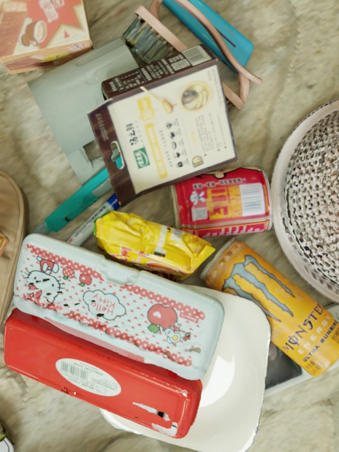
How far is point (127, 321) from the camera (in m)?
0.60
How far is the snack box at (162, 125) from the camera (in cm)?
63.0
